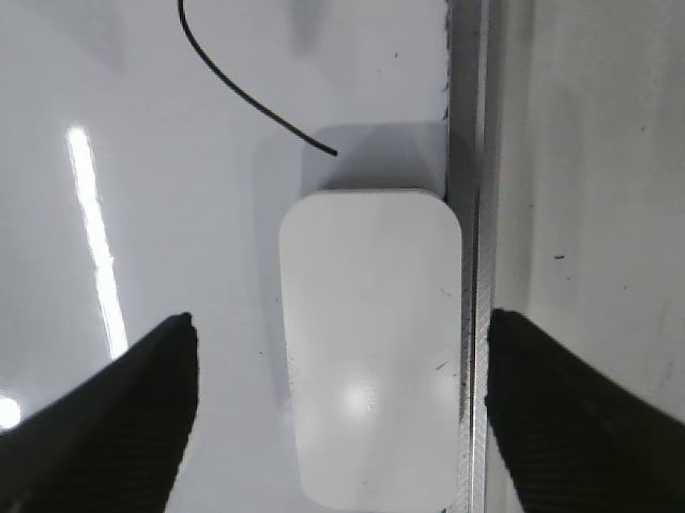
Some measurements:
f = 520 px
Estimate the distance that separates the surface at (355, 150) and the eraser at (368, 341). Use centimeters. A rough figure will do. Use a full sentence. The Euclidean distance from the surface at (355, 150) to the eraser at (368, 341) measures 7 centimeters.
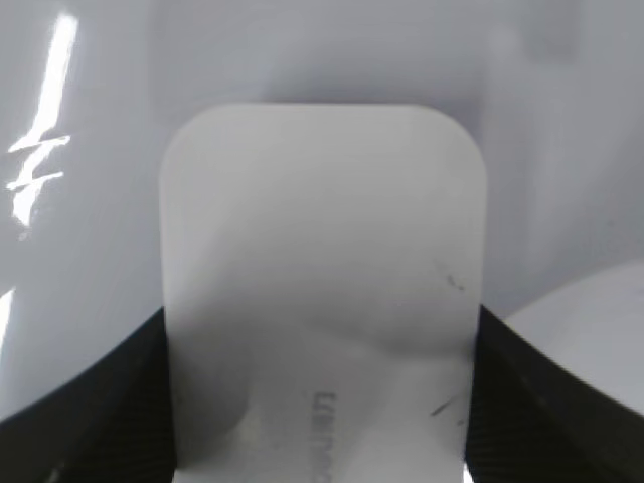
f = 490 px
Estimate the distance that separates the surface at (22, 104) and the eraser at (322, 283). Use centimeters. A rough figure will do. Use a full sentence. The Euclidean distance from the surface at (22, 104) to the eraser at (322, 283) measures 9 centimeters.
